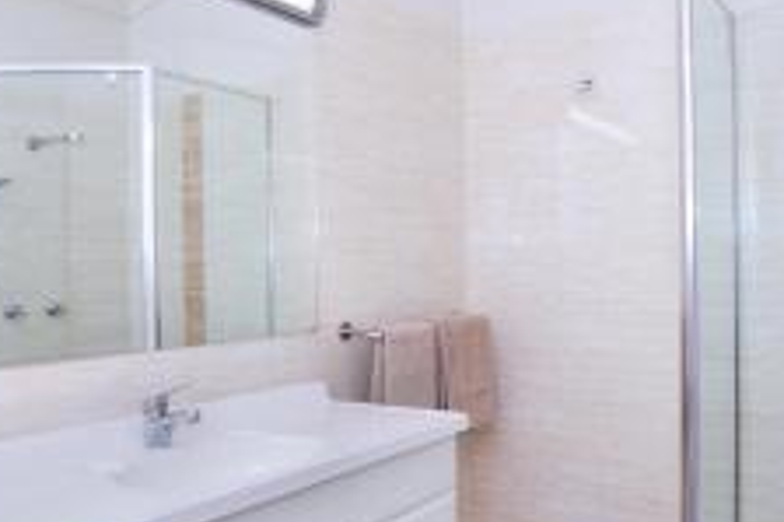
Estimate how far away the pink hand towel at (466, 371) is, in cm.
259.1
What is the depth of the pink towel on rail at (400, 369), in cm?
236.5
